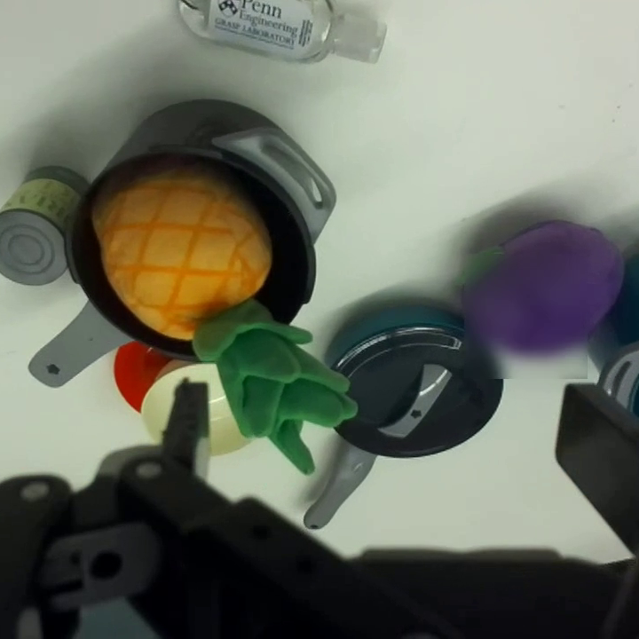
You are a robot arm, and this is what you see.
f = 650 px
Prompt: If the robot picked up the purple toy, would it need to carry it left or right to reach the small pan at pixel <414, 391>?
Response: left

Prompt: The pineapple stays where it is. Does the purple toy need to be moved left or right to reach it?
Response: left

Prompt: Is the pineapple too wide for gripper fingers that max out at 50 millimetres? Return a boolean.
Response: True

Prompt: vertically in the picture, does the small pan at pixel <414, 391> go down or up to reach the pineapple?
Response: up

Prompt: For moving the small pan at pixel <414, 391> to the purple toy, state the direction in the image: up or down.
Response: up

